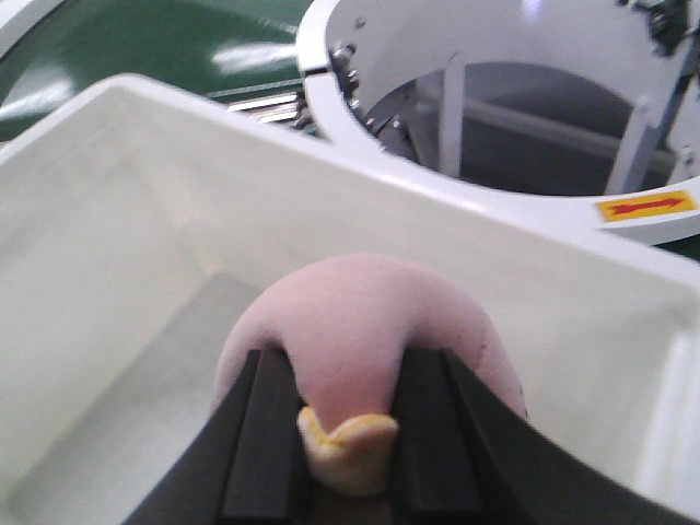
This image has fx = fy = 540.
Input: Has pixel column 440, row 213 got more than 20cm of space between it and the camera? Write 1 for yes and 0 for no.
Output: 1
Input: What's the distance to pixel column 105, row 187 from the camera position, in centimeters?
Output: about 38cm
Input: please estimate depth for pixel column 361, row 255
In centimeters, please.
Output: about 12cm
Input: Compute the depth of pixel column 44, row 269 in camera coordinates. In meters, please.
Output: about 0.37m
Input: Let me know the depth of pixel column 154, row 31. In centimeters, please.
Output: about 92cm
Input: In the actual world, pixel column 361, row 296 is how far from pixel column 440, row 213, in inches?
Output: about 6in
